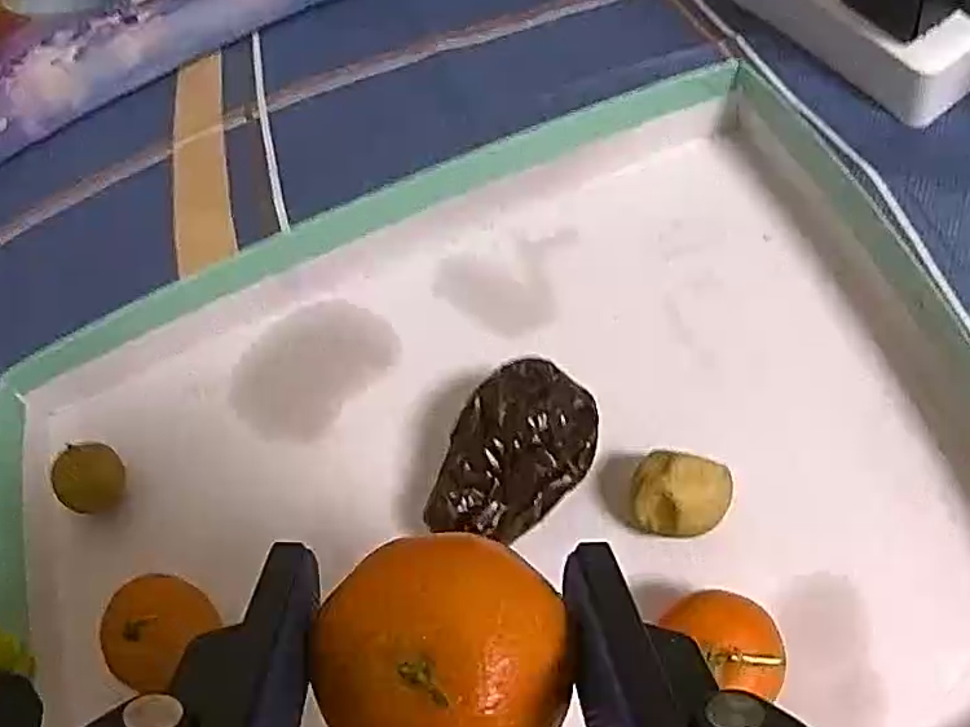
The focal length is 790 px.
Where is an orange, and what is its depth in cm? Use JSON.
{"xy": [439, 655], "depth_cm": 9.7}
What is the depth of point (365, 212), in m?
0.257
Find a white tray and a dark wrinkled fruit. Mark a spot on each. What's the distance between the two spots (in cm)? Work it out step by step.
White tray: at (677, 239), depth ≈ 25.0 cm
Dark wrinkled fruit: at (525, 439), depth ≈ 19.9 cm
Offset in the image plane ≈ 8.2 cm
Depth offset = 25.0 − 19.9 = 5.1 cm
Total distance = √(offset in the image plane² + depth offset²) = √(8.2² + 5.1²) = 9.7 cm
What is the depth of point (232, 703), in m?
0.081
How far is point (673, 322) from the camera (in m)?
0.236
